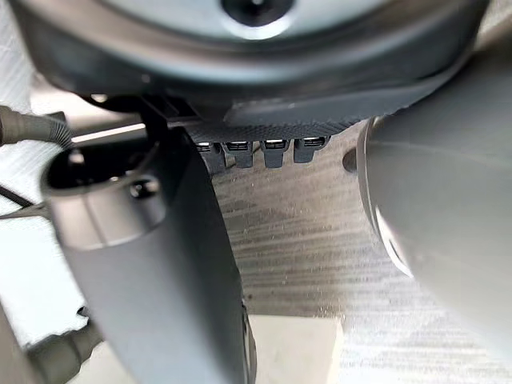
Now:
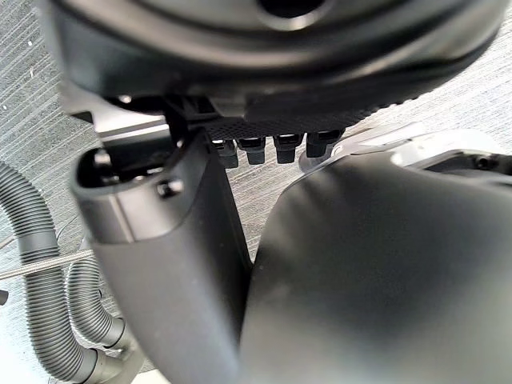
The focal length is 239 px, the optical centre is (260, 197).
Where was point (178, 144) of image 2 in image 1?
moved
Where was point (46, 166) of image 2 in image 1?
hidden
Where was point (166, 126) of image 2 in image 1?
moved
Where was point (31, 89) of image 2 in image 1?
hidden
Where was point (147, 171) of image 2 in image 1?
moved
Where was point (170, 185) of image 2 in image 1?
moved
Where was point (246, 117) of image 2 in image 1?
on the gripper
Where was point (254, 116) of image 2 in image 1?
on the gripper
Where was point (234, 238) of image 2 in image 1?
on the gripper
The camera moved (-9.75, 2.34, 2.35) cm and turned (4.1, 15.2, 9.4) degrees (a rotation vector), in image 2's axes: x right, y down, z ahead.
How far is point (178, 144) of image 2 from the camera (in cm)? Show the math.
Same point in image 1: it moved, so can't triangulate
Estimated depth ≈ 6.0 cm
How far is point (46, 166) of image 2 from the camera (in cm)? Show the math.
Same point in image 1: hidden, so can't triangulate
Estimated depth ≈ 75.9 cm
